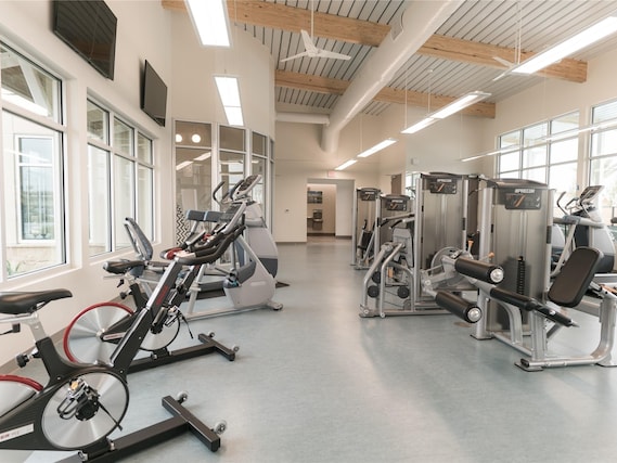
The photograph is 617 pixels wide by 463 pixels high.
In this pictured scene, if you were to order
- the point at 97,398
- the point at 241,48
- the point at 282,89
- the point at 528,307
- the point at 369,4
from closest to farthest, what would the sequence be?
the point at 97,398, the point at 528,307, the point at 369,4, the point at 241,48, the point at 282,89

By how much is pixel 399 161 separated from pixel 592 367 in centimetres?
1021

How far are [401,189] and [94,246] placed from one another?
966cm

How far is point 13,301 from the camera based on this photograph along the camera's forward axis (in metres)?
1.52

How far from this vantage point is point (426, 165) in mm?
11959

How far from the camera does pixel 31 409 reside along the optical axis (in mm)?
1595

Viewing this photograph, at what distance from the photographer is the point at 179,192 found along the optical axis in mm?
8064

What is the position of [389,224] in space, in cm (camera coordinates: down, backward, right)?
(-13, -700, 160)

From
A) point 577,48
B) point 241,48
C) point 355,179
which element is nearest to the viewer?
point 577,48

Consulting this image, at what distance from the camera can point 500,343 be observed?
350cm

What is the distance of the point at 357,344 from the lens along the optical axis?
11.5ft

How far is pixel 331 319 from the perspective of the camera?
4333mm

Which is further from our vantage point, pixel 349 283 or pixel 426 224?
pixel 349 283

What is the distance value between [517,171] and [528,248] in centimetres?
828

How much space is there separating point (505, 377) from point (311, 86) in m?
9.48

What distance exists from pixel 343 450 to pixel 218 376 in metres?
1.25

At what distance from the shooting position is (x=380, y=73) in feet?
23.5

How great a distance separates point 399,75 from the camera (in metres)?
9.44

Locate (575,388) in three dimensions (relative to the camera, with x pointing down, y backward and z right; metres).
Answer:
(1.16, -2.58, 1.96)

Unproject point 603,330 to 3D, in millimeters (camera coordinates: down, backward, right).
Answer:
(846, -2996, 2531)

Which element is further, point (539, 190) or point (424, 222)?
point (424, 222)

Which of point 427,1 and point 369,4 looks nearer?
point 427,1

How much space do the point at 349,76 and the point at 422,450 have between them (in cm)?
995
